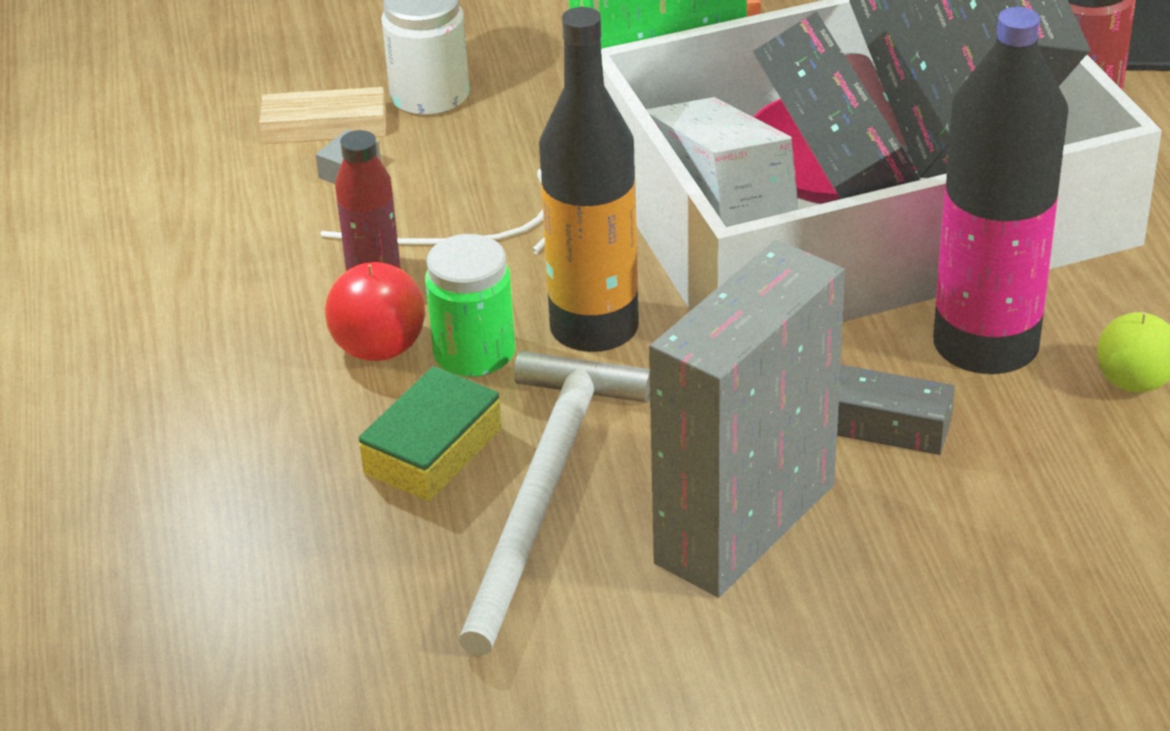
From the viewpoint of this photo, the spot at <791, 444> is 1.67 metres away.
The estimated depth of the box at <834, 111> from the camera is 1.88 metres.
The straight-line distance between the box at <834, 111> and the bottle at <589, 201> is 0.23 metres.
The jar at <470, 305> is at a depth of 1.82 metres.
